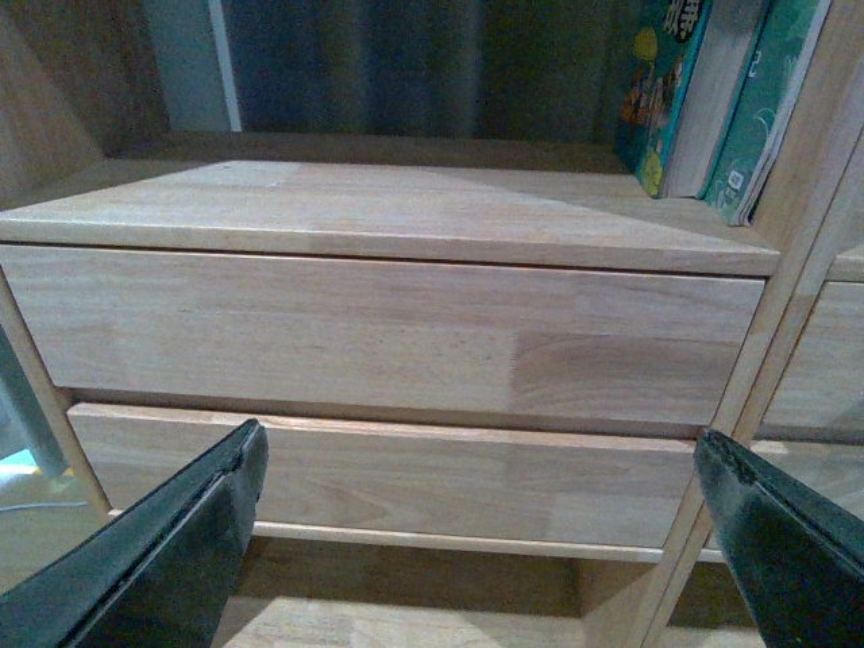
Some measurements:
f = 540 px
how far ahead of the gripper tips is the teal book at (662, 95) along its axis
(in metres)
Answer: 0.40 m
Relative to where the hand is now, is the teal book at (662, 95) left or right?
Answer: Right
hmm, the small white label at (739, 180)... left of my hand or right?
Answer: Right
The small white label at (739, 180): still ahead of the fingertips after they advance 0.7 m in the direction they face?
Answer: No
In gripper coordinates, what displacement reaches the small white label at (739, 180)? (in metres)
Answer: Right 0.22 m, down 0.03 m, forward 0.32 m
